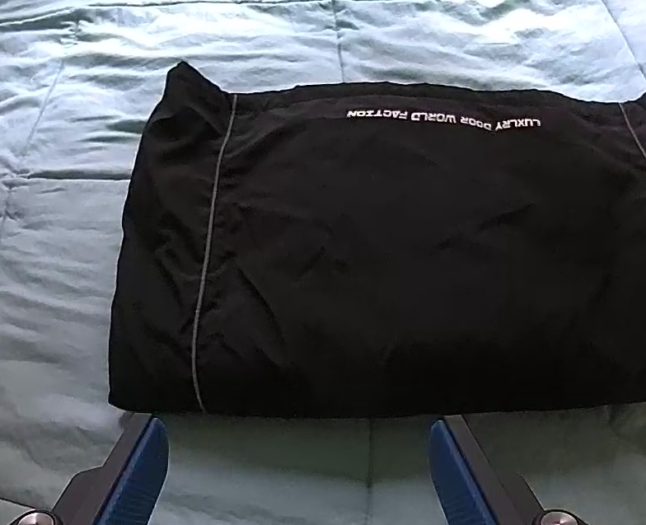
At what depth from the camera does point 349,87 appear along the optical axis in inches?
17.36

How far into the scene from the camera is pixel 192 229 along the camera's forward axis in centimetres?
37.7

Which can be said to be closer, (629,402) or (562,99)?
(629,402)

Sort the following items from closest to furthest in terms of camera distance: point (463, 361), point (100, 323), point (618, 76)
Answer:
point (463, 361), point (100, 323), point (618, 76)

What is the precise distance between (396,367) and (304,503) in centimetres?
11.7

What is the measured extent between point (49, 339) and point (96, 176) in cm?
18.0

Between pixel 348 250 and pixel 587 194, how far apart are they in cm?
20.4

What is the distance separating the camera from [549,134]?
39.8 centimetres

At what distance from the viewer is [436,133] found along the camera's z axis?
0.398m

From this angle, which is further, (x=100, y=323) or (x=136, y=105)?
(x=136, y=105)

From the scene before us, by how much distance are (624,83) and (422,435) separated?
1.486 feet

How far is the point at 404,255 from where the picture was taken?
1.151ft

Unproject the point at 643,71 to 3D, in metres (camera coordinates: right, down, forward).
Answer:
(0.376, -0.227, 0.481)

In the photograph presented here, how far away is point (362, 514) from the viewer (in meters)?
0.325

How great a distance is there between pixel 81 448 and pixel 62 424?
0.027 metres

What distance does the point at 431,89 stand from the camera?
43.7cm

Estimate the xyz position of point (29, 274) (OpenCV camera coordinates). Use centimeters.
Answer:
(-27.8, 0.9, 42.7)

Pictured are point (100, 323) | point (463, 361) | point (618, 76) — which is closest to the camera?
point (463, 361)

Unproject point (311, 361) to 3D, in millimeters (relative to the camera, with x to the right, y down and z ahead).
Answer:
(-8, 64, 326)

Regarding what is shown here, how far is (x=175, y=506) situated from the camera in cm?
32.6

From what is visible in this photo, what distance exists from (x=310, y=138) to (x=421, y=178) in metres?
0.095

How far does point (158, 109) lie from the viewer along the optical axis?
16.79 inches
